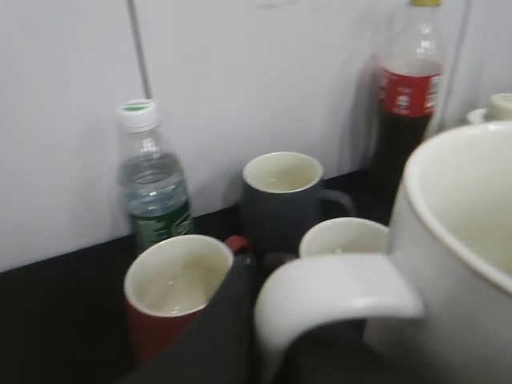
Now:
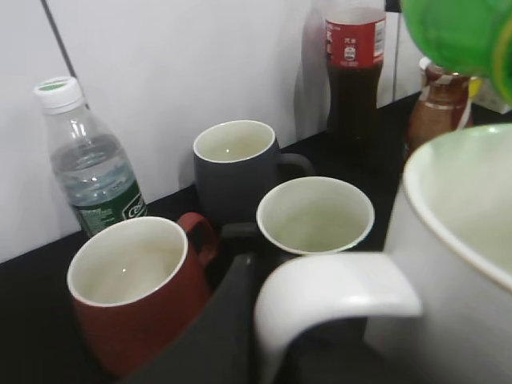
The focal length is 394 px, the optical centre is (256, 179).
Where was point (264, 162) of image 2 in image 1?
[309, 196]
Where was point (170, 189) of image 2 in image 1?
[214, 206]
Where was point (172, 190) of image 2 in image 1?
[216, 207]
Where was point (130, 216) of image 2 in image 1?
[180, 230]
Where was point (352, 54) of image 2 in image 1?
[404, 103]
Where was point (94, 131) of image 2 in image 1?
[160, 149]
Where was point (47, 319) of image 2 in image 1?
[93, 316]
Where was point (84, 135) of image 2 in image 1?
[152, 154]
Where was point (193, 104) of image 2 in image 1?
[247, 132]
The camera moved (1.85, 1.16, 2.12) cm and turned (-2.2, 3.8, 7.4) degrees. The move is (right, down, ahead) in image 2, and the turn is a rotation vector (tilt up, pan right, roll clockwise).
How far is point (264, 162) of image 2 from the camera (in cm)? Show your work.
In image 1: (309, 196)
Lens distortion: small
With the camera's turn undone = (309, 196) rotated by (2.2, -3.8, -7.4) degrees = (283, 176)
Parallax in x = 283 - 264 = 19 px
Pixels from centre = 283 - 256 = 27 px
Depth = (focal length * move right - pixels from centre * move ahead) / parallax = (394 * 1.85 - 27 * 2.12) / 19 = (728.9 - 57.24) / 19 = 671.66 / 19 = 35.4 cm
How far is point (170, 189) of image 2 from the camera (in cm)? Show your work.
In image 1: (214, 206)
Lens distortion: small
With the camera's turn undone = (214, 206) rotated by (2.2, -3.8, -7.4) degrees = (190, 198)
Parallax in x = 190 - 170 = 20 px
Pixels from centre = 190 - 256 = -66 px
Depth = (focal length * move right - pixels from centre * move ahead) / parallax = (394 * 1.85 - (-66) * 2.12) / 20 = (728.9 - (-139.92)) / 20 = 868.82 / 20 = 43.4 cm
